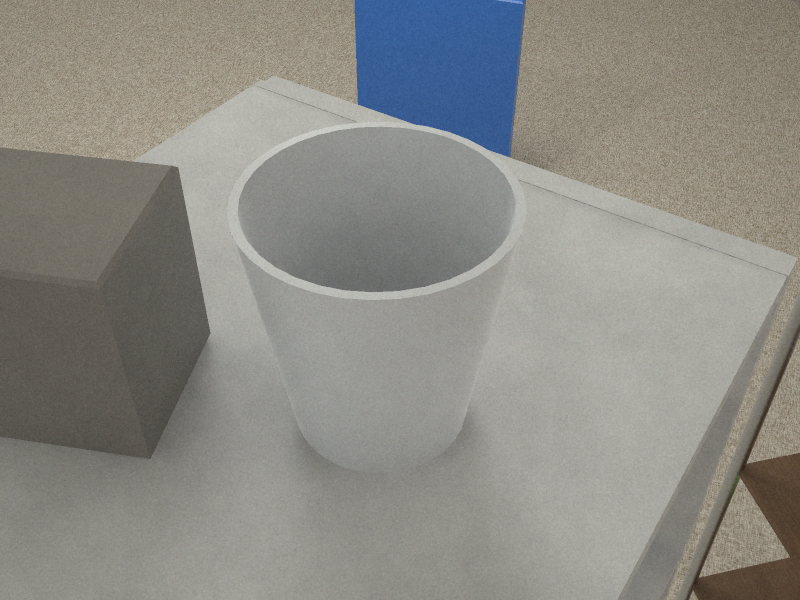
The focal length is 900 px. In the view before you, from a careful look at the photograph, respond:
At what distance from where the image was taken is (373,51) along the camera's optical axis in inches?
95.21

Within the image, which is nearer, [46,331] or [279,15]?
[46,331]

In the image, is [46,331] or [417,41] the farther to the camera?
[417,41]

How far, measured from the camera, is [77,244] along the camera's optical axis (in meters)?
0.261

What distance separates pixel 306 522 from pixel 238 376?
69mm

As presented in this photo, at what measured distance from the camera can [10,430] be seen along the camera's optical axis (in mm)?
303

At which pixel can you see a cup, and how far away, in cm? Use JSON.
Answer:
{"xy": [378, 236], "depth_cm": 31.1}

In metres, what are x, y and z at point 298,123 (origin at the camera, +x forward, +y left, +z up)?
(0.458, 0.051, 0.089)

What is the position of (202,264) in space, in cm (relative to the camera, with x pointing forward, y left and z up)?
(37.6, 8.2, 1.5)

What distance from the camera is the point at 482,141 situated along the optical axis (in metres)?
2.485

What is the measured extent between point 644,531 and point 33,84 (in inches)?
124.26

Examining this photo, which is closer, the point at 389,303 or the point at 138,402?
the point at 389,303

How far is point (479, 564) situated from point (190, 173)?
0.240 meters

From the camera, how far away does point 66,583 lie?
26.7 cm

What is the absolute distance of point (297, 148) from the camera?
0.929 feet

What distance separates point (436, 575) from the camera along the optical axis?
269mm

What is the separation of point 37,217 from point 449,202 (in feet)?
0.418

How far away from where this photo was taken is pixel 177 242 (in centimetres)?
30.0
